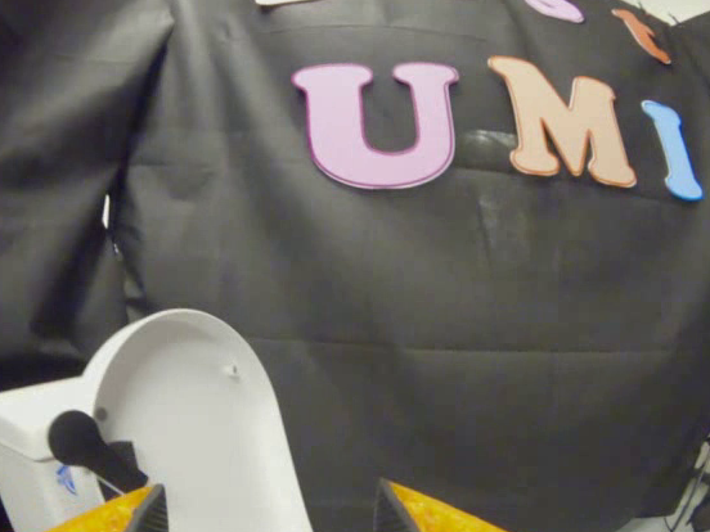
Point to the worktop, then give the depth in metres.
I don't see the worktop anywhere in the frame.
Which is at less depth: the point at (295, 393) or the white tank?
the white tank
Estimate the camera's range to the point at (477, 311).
0.744 m
